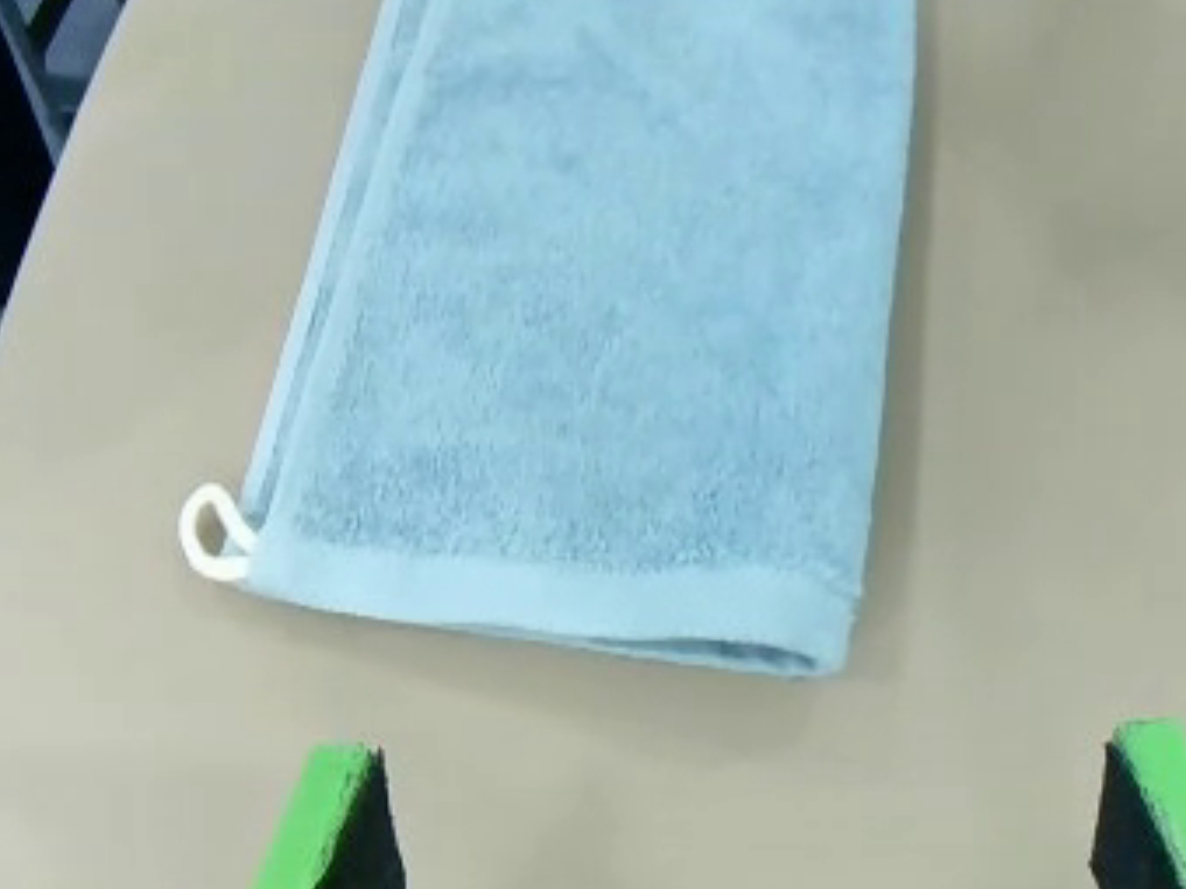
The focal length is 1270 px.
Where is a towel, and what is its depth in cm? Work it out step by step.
Pixel: (627, 225)
Edges: (348, 131), (905, 212)
Size in the image = √((905 - 348)² + (212 - 131)²) = 563 px
Real size ≈ 17.7 cm
Depth = focal length · real size / size in the image = 1270 · 17.7 / 563 = 39.9 cm
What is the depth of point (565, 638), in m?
0.323
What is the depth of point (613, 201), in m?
0.373
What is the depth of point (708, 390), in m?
0.350
